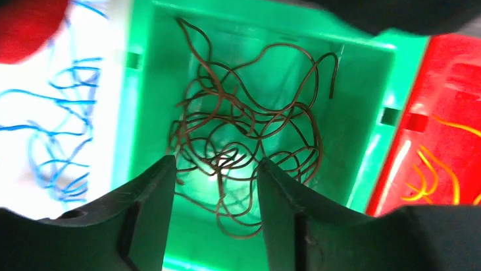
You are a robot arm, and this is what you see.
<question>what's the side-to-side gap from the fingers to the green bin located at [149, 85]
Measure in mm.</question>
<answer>31 millimeters to the left</answer>
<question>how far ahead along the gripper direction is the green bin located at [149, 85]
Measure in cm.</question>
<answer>roughly 2.1 centimeters</answer>
